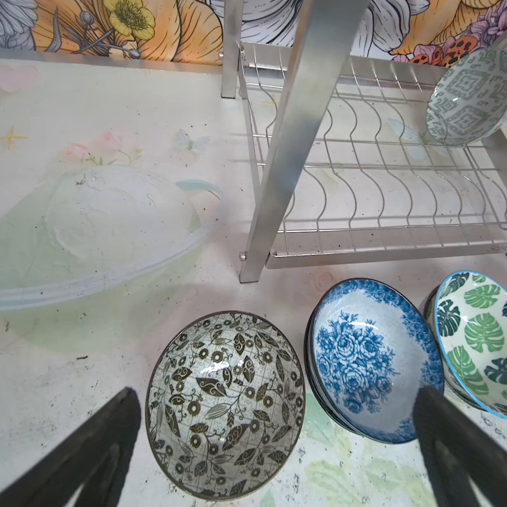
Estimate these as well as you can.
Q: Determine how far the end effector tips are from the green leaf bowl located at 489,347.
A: 30.9 centimeters
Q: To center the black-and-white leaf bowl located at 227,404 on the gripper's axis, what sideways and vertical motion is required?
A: 4.5 centimeters left; 14.7 centimeters down
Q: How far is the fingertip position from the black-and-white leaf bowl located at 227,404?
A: 18.7 centimeters
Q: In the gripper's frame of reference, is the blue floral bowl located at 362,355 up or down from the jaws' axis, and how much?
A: 12.5 centimeters down
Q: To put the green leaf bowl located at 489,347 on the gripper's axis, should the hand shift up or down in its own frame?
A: down
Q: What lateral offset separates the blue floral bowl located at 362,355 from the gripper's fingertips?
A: 8.3 centimeters right
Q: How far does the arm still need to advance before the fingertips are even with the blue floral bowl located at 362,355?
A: 13.7 centimeters
